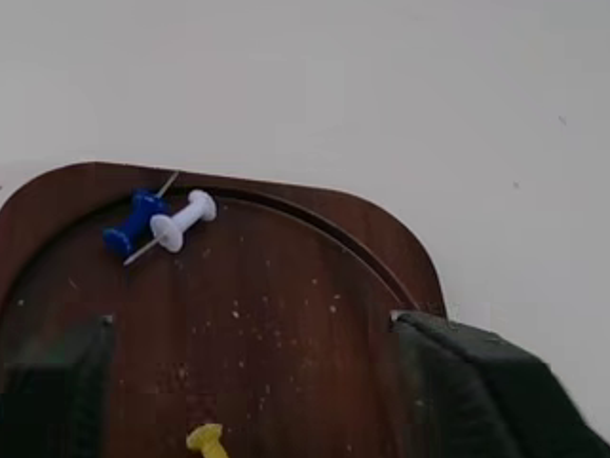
The z-distance from the camera to the blue pin located at (133, 223) is 15.3 centimeters.
Measured in 3D, the distance from the white pin located at (183, 215) to the tray located at (206, 407) is 4.2 centimeters.
In this image, the depth of the tray located at (206, 407) is roughly 13.8 centimeters.
Looking at the spot at (430, 443) and the white pin located at (183, 215), the camera sits closer to the spot at (430, 443).
